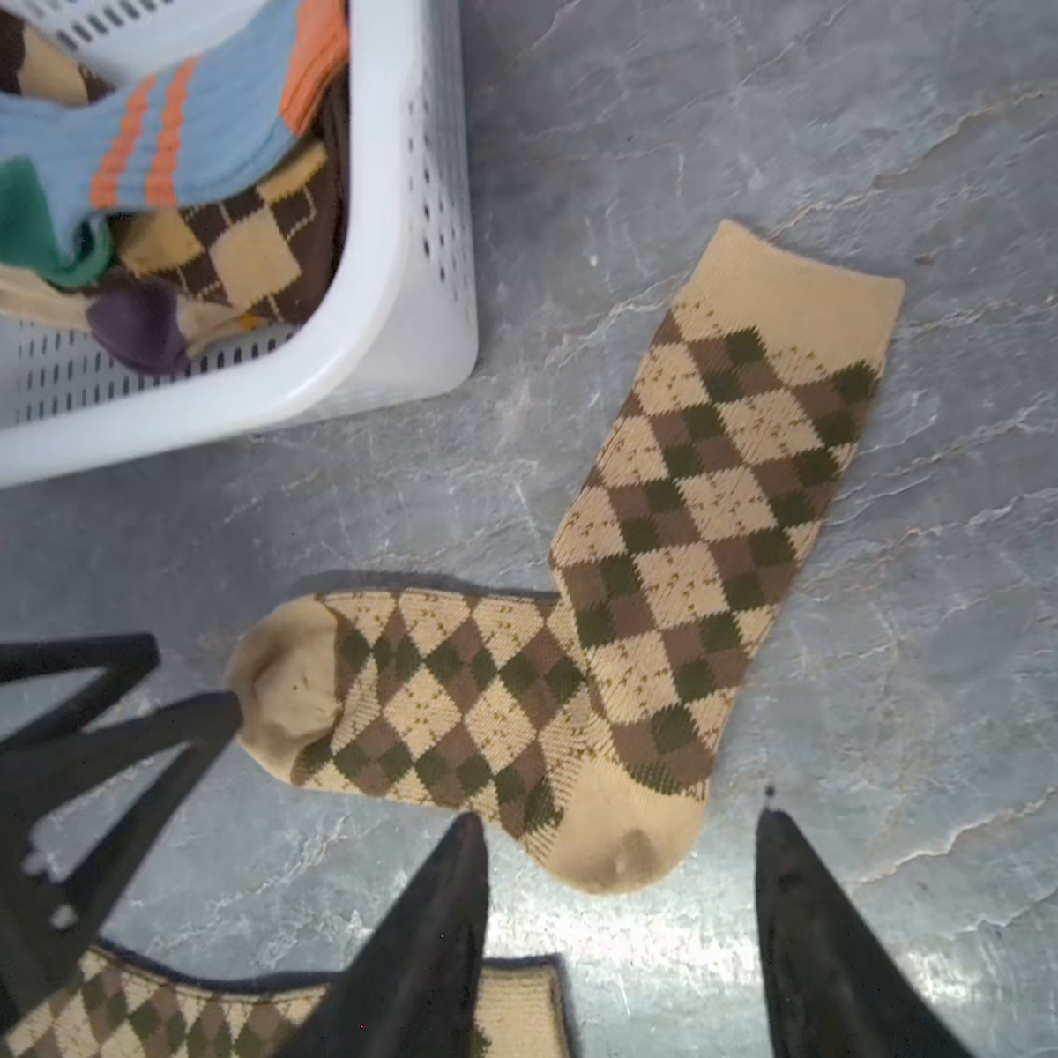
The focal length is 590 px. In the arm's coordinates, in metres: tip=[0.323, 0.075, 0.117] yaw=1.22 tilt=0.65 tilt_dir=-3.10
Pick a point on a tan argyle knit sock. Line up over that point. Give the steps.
Tan argyle knit sock: at (544, 714)
Spot straight below the gripper: (703, 732)
Error right in the image ≈ -0.056 m
Error up in the image ≈ 0.000 m
Image right, in the arm's axes = (cos(yaw), sin(yaw)) = (cos(1.22), sin(1.22)) = (0.344, 0.939)
Image up, in the arm's axes = (-sin(yaw), cos(yaw)) = (-0.939, 0.344)
Move = error right × image right + error up × image up = -0.056 × (0.344, 0.939) + 0.000 × (-0.939, 0.344) = (-0.019, -0.053) m
Target = tip + move = (0.323, 0.075) + (-0.019, -0.053) = (0.304, 0.022) m
Length of the move = √((-0.019)² + (-0.053)²) = 0.056 m
Lined up before moving (within 0.02 m)? 0.056 ≥ 0.02, so no
